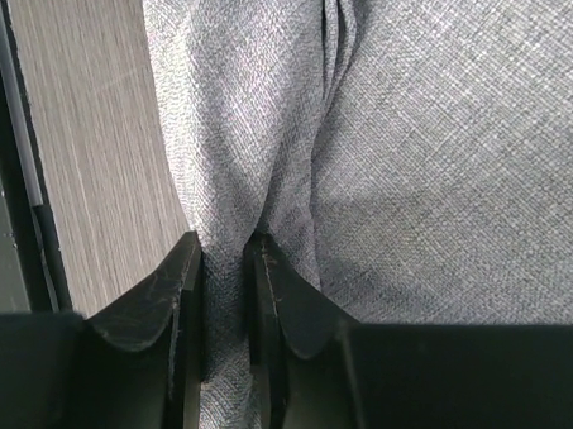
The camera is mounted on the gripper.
By how much, and which way, is the cloth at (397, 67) off to the side of the gripper?
(A) 4.2 centimetres left
(B) 4.2 centimetres right
(B)
how far forward along the gripper's pointing direction is the cloth relative to the finger tips
[cm]
2.0 centimetres
